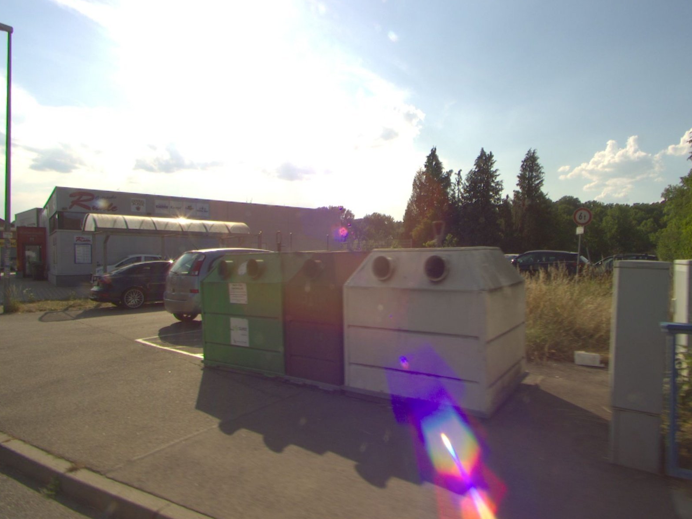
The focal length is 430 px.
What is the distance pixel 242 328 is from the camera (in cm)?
536

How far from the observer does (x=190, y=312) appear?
28.9 feet

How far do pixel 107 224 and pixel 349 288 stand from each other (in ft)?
44.5

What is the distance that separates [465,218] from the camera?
39.5 metres

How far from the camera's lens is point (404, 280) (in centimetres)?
408

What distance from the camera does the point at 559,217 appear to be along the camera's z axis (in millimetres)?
42459

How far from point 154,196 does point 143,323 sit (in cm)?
1637

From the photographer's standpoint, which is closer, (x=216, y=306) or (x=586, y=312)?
(x=216, y=306)

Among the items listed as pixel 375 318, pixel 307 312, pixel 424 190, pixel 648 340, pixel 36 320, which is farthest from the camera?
pixel 424 190

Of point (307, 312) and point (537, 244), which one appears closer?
point (307, 312)

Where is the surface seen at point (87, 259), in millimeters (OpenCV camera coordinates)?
(-13076, 35, 22493)

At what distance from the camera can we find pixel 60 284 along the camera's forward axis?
21764mm

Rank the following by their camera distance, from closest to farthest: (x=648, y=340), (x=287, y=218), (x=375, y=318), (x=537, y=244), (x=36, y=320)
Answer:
(x=648, y=340) → (x=375, y=318) → (x=36, y=320) → (x=287, y=218) → (x=537, y=244)

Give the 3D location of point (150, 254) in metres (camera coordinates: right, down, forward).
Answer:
(-9.95, -0.25, 22.50)

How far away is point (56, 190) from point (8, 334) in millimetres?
16666

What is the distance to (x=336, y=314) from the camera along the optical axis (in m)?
4.49

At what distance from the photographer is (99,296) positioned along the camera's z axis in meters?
13.1

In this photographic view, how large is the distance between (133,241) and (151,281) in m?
11.4

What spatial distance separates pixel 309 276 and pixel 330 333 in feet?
2.18

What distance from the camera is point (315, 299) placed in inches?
183

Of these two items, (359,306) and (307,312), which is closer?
(359,306)

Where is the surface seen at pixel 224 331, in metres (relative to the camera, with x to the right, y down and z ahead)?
(-1.54, 0.89, 5.56)

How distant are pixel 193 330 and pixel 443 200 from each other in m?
35.2
